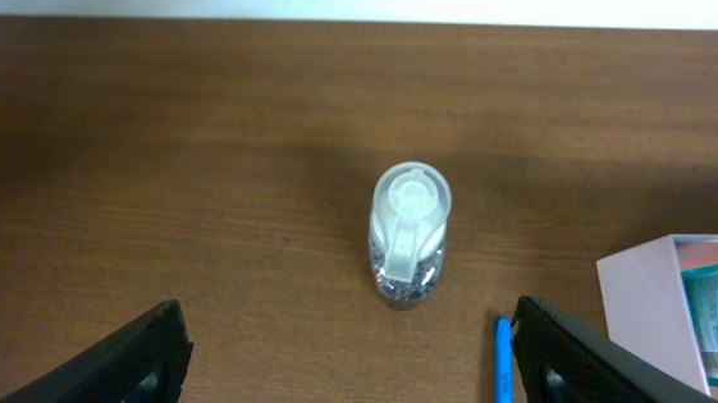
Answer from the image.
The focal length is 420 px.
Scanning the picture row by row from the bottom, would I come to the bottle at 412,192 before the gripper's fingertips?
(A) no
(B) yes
(A) no
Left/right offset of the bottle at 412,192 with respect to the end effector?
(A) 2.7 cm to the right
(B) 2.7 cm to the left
(A) 2.7 cm to the right
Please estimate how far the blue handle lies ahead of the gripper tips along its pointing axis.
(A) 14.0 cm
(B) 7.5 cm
(A) 14.0 cm
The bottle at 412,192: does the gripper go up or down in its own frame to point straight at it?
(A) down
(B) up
(A) down
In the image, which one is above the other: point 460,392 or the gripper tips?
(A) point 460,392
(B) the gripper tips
(B) the gripper tips
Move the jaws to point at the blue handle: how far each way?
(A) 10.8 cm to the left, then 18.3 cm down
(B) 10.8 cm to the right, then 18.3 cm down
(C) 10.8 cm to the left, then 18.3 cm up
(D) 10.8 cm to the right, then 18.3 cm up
(B) 10.8 cm to the right, then 18.3 cm down
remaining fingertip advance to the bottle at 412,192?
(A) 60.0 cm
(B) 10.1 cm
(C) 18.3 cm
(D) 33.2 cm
(B) 10.1 cm
